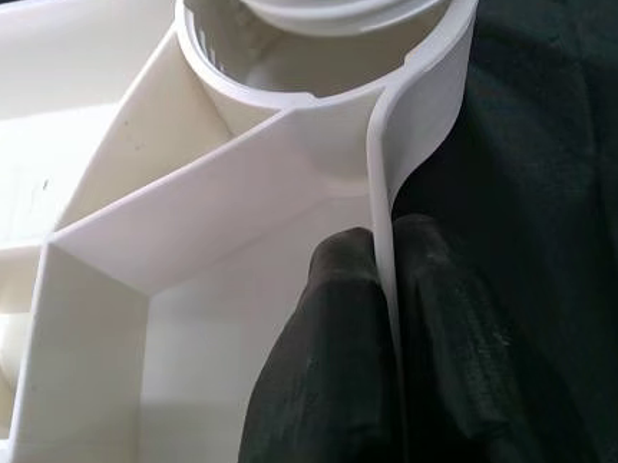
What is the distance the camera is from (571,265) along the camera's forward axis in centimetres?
10.0

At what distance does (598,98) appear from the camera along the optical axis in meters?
0.111

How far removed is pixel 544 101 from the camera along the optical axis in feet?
0.372

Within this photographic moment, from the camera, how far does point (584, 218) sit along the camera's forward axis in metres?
0.103

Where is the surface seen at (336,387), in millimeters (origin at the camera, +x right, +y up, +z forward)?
(2, -12, 44)

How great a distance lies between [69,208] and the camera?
0.281 feet

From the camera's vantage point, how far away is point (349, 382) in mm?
45

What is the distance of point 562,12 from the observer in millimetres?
119

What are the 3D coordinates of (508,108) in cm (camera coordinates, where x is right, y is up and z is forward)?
(4.0, 2.5, 11.4)

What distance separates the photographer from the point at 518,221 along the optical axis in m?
0.105

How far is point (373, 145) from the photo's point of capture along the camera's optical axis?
6.3 centimetres

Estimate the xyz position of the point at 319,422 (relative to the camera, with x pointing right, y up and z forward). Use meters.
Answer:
(0.001, -0.013, 0.042)
